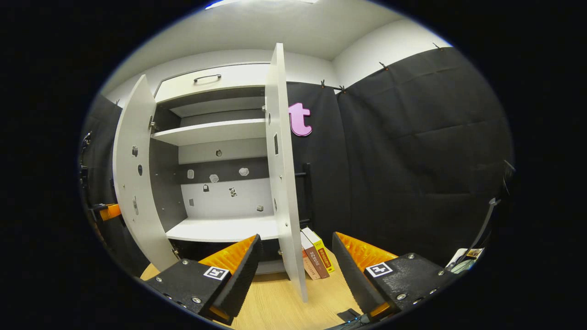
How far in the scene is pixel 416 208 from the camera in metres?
0.622

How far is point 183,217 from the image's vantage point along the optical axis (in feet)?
1.868

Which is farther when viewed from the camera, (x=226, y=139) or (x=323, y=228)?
(x=323, y=228)

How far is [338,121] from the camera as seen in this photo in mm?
1106

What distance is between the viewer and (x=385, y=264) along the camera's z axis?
0.062 meters

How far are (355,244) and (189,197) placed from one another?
2.654 ft

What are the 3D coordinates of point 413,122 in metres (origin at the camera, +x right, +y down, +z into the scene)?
(0.701, -0.307, 0.610)

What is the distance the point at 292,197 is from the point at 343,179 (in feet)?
3.110

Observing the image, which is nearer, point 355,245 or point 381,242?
point 355,245

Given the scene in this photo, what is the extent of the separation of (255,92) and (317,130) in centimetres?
61.3

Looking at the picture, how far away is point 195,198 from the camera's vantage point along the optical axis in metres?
0.635

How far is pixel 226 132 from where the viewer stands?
0.542 metres

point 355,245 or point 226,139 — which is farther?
point 226,139

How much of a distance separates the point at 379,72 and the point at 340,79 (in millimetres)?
1077

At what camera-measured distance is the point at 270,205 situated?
752 millimetres

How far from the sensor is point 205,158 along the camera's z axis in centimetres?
65.6

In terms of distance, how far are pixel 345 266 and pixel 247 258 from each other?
84 mm

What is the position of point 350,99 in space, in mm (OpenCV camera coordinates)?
(485, -688, 1086)

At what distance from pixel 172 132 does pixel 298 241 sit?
576 mm

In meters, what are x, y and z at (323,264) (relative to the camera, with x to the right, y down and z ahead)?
(0.126, 0.468, 0.496)

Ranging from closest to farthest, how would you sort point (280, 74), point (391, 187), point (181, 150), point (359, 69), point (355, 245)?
point (355, 245) < point (280, 74) < point (181, 150) < point (391, 187) < point (359, 69)

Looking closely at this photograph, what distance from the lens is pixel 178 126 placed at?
1.878 ft

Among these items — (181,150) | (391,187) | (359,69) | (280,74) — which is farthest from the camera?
(359,69)
